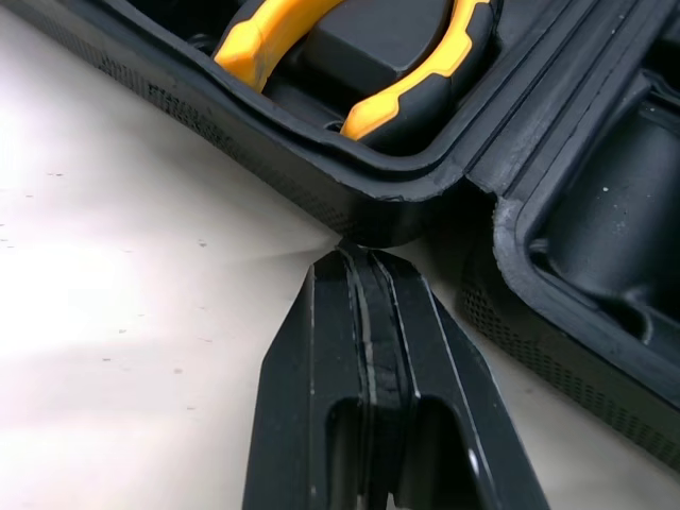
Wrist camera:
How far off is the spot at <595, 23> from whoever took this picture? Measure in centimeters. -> Looks like 10.2 centimeters.
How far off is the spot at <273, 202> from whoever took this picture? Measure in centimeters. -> Looks like 10.8 centimeters.
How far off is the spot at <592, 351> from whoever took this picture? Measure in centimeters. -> Looks like 6.4 centimeters.
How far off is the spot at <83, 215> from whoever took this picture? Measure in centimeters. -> Looks like 10.5 centimeters.
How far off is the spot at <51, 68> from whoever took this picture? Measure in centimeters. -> Looks like 12.2 centimeters.
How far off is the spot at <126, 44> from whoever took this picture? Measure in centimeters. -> Looks like 8.9 centimeters.
